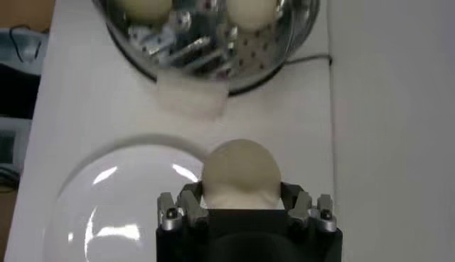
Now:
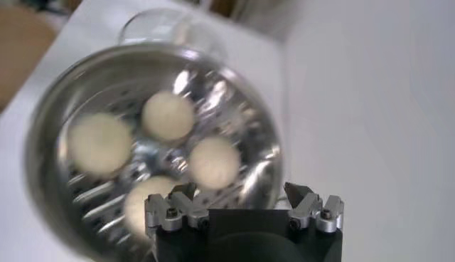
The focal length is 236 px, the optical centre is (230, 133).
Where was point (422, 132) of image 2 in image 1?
out of view
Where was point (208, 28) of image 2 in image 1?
out of view
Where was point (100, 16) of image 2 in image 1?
out of view
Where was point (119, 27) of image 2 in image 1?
out of view
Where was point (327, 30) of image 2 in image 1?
out of view
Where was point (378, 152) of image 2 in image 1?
out of view
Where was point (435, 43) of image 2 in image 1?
out of view
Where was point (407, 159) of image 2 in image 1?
out of view
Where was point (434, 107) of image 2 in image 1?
out of view
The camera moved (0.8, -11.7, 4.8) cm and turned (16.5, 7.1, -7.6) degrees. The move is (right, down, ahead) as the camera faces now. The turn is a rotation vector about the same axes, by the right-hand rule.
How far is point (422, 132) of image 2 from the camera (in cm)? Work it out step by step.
Match in image 1: out of view, so can't triangulate
Depth: about 33.9 cm
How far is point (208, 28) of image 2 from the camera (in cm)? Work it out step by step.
Match in image 1: out of view, so can't triangulate
Depth: about 66.5 cm
